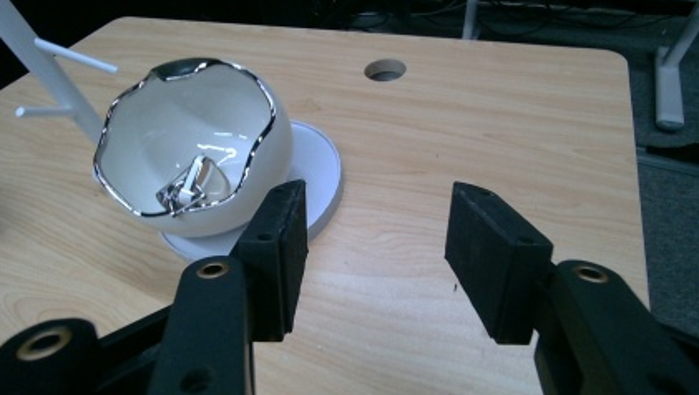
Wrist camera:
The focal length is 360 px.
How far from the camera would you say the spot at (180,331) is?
Somewhere near 5.3 centimetres.

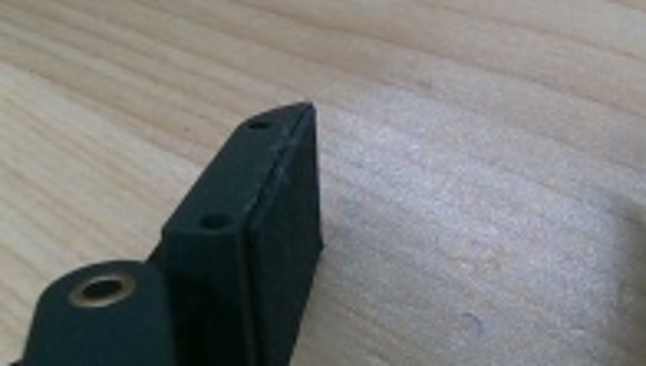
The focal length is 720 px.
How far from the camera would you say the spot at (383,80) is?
Somewhere near 12.2 centimetres.

